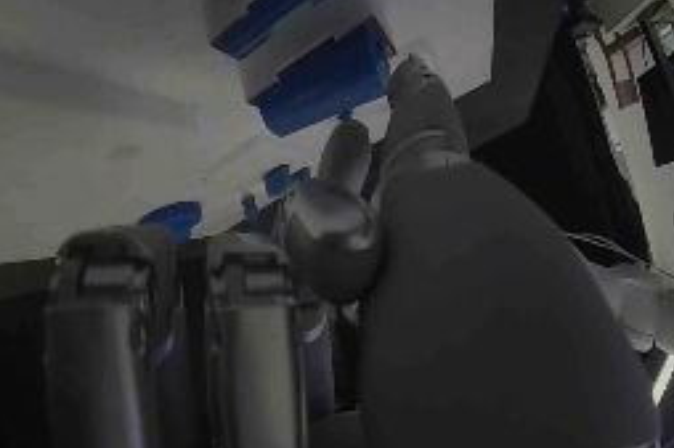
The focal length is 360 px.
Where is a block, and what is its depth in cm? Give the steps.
Position in the image: (319, 78)
Edges: (261, 115), (390, 51)
Span in the image = sqrt((390 - 261)^2 + (115 - 51)^2) = 144 px
Physical span ≈ 6.3 cm
Depth = focal length * physical span / span in the image = 360 * 6.3 / 144 = 15.8 cm
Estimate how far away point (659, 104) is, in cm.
115.5
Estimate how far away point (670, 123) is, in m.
1.114
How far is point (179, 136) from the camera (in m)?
0.167
